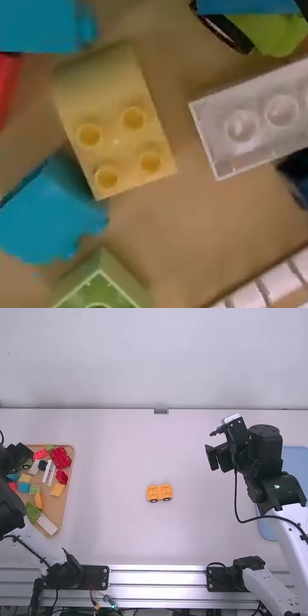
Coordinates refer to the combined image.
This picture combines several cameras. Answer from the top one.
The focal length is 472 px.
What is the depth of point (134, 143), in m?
0.171
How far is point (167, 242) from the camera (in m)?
0.205
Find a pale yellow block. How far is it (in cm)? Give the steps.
Position in the image: (113, 117)
Edge pixels: (85, 54), (135, 187)
Apparent span = √((135 − 85)² + (187 − 54)²) = 142 px
Real span ≈ 5.3 cm
Depth = focal length × real span / apparent span = 472 × 5.3 / 142 = 17.6 cm
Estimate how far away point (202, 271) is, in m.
0.210
